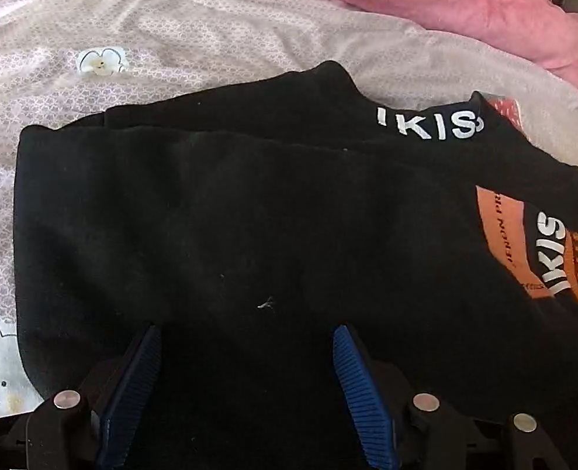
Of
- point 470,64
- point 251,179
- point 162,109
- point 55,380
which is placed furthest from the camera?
point 470,64

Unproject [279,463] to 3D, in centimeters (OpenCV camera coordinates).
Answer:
(-0.1, 7.2, 9.7)

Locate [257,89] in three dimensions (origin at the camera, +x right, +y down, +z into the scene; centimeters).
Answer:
(-1.5, -7.5, 17.5)

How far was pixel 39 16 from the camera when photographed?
0.19 metres

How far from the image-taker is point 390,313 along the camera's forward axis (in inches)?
5.03

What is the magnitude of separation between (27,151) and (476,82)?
345 mm

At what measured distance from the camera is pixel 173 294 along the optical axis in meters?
0.11

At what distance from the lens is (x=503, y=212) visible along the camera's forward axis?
181 mm

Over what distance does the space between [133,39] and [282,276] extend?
19.4 cm

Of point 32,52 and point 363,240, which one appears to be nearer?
point 363,240

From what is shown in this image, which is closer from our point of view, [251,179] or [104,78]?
[251,179]

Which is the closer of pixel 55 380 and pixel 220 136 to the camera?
pixel 55 380

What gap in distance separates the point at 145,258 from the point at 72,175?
0.151 ft

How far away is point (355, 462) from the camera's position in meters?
0.10

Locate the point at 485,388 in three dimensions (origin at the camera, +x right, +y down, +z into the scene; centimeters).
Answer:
(8.3, 6.2, 12.3)

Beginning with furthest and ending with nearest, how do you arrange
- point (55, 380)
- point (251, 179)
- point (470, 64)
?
1. point (470, 64)
2. point (251, 179)
3. point (55, 380)

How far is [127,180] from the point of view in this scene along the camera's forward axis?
0.399ft

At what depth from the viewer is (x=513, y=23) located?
0.29 meters

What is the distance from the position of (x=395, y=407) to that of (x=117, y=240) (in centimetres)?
10.0

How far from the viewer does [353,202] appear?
0.14 m

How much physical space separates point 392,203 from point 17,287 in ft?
0.50

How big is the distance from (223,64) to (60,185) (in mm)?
138

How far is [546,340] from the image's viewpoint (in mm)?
137
